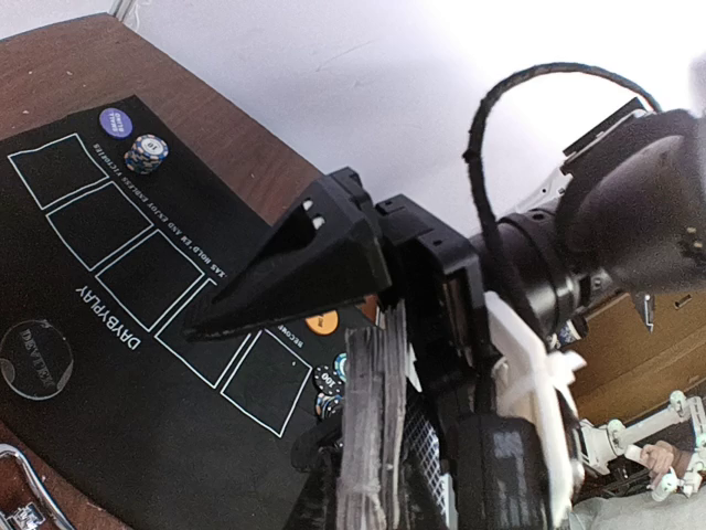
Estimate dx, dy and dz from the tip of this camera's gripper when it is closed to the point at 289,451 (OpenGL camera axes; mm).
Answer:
(-70, -112, -224)

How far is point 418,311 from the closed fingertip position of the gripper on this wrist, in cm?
6.4

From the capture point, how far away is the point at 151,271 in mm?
317

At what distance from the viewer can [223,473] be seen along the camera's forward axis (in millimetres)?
261

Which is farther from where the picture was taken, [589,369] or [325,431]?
[589,369]

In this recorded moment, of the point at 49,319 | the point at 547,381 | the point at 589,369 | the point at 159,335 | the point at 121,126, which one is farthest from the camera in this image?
the point at 589,369

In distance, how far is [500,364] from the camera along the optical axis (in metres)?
0.121

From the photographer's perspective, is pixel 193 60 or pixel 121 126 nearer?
pixel 121 126

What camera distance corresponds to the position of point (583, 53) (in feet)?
1.667

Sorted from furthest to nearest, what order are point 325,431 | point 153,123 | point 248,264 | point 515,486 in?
point 153,123
point 325,431
point 248,264
point 515,486

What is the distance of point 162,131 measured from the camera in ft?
1.352

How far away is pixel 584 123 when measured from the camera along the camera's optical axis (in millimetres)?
592

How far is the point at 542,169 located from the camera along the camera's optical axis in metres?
0.665

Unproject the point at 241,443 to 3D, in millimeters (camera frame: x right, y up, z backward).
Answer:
(-107, -145, -289)

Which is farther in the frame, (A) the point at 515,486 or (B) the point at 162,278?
(B) the point at 162,278

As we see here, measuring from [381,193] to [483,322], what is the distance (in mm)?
641

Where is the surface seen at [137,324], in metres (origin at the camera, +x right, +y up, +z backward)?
(-0.196, -0.042, -0.279)

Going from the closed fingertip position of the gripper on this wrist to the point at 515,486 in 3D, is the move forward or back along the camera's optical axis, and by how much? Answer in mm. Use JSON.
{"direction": "back", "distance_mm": 20}

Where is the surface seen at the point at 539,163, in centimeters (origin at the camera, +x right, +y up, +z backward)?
(35.0, 22.1, -65.9)

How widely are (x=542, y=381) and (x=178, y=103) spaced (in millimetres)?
585

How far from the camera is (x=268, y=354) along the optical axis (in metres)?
0.366

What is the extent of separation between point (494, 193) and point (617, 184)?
641 millimetres

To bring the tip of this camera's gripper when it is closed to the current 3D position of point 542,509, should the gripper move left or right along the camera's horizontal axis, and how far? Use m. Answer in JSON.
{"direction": "right", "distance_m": 0.040}

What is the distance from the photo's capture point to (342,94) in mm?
615

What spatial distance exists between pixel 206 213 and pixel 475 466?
406 millimetres

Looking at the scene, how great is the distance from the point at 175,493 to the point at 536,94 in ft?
2.507

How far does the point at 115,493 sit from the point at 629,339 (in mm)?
2903
